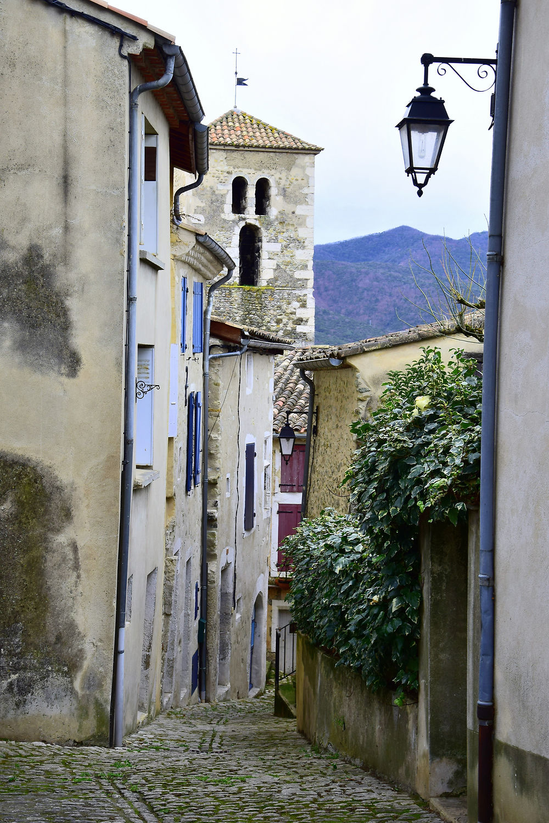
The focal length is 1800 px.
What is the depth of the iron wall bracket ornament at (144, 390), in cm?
1874.9
